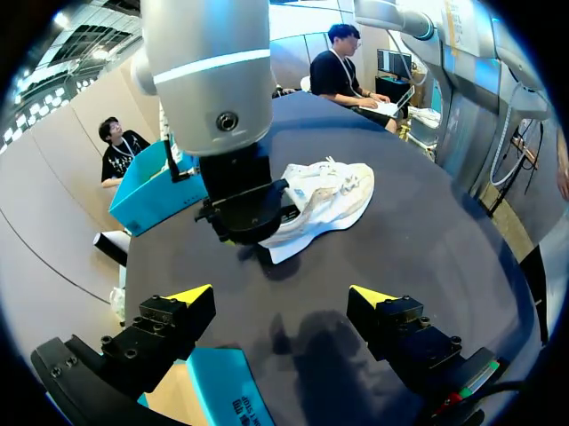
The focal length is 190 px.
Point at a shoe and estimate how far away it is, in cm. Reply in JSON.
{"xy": [331, 193], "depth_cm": 29.6}
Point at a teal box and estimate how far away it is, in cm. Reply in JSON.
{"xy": [145, 201], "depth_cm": 42.6}
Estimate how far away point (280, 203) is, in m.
0.191
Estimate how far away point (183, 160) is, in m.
0.415
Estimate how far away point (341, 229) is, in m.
0.354
